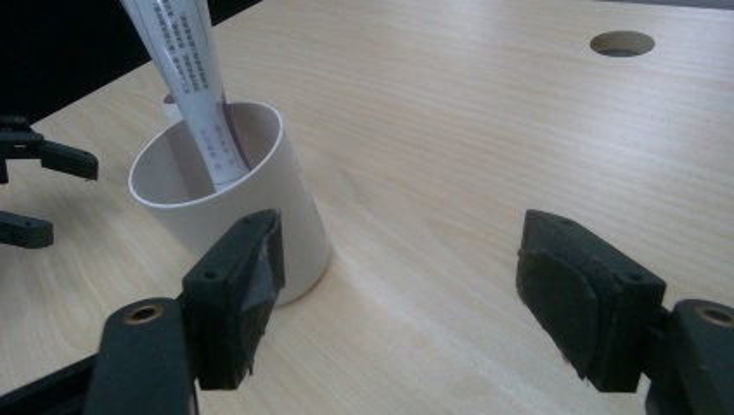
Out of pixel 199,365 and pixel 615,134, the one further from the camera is pixel 615,134.
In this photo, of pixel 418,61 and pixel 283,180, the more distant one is pixel 418,61.
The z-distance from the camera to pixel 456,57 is 37.7 cm.
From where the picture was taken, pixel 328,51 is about 44.8 cm away.
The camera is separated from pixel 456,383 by 17.8 cm.
